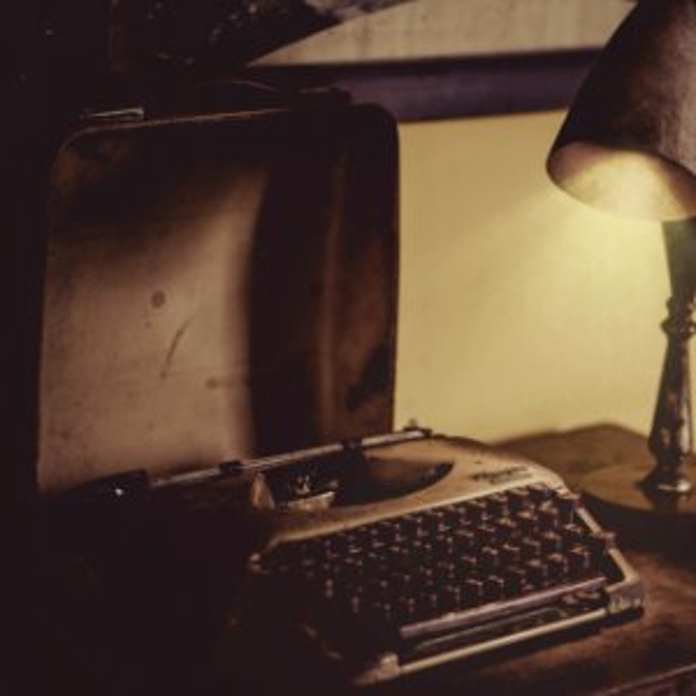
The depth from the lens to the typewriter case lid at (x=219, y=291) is 156.8 centimeters.
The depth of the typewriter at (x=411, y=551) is 141.8 centimeters.
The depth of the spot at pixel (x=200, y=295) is 155.9 centimeters.
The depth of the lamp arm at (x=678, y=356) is 163.9 centimeters.
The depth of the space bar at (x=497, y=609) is 138.3 centimeters.
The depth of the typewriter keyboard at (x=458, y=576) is 140.1 centimeters.
